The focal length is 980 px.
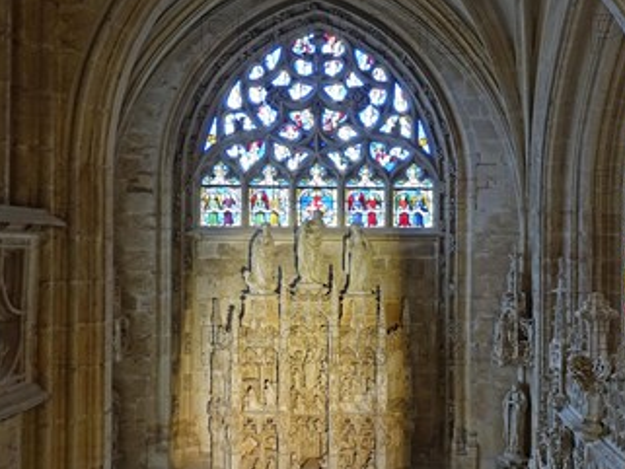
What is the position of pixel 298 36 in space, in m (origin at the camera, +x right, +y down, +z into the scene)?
(-0.16, -2.43, 12.14)

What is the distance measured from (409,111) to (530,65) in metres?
2.65

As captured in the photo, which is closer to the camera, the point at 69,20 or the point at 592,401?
the point at 69,20

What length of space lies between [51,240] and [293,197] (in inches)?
275

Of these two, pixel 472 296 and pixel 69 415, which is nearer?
pixel 69 415

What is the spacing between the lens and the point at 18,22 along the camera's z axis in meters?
5.35

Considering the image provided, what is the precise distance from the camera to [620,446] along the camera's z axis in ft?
23.5

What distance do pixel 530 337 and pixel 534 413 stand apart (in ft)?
2.56

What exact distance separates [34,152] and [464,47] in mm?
6347

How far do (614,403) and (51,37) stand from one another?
4829mm

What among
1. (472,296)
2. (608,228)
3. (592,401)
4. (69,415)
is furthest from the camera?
(472,296)

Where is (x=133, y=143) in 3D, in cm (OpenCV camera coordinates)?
(-208, -107, 1172)

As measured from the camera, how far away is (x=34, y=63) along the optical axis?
17.8 feet

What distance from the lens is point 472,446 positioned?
11.4 metres

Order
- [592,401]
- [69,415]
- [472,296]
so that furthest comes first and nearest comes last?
[472,296] → [592,401] → [69,415]

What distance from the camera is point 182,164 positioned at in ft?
39.4

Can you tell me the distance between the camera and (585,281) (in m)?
9.06

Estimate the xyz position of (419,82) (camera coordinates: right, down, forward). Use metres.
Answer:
(1.29, -1.83, 11.83)

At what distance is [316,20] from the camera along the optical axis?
11956 millimetres

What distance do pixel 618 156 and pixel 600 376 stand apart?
96.1 inches

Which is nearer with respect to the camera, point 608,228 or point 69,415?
point 69,415

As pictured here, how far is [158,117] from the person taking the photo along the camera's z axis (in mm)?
11694

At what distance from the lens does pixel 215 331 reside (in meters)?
11.6
